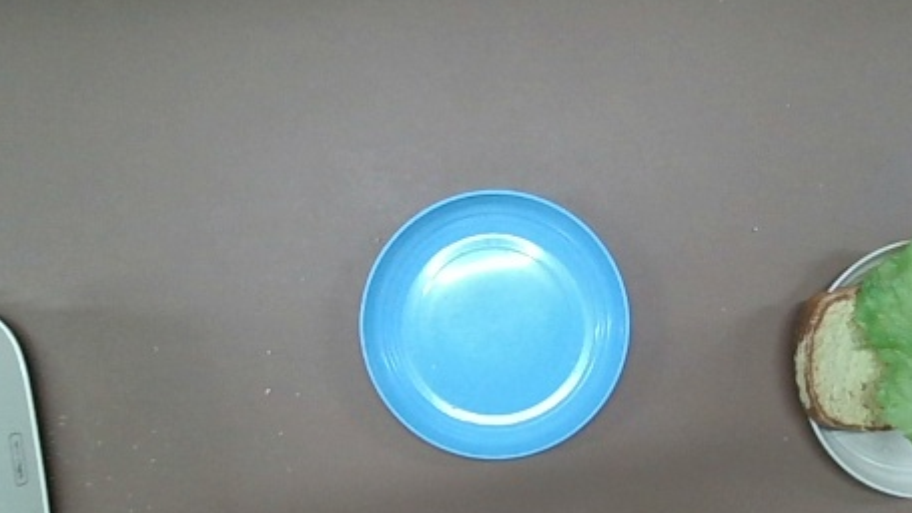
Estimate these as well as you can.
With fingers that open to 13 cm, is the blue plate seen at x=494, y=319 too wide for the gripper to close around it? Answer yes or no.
yes
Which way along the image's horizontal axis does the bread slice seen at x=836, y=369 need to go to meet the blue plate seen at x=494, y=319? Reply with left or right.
left
